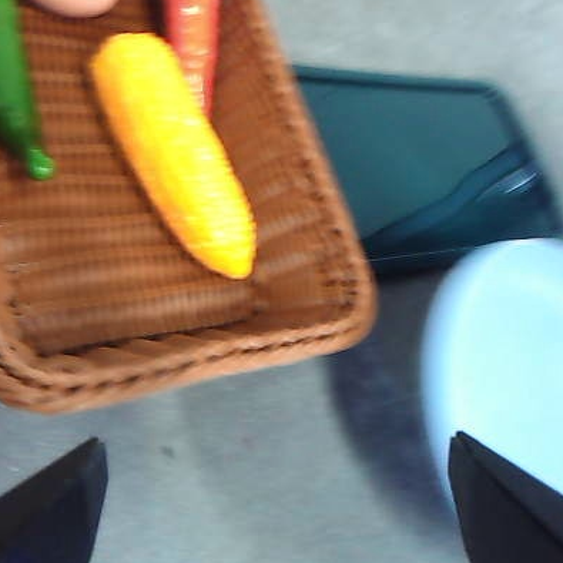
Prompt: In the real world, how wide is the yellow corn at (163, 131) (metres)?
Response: 0.046

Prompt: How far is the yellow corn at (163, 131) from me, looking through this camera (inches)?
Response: 12.7

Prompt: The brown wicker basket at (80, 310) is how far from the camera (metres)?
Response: 0.312

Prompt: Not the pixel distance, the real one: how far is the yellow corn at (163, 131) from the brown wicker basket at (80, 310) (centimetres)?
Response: 9.7

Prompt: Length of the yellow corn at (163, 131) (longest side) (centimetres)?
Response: 13.8

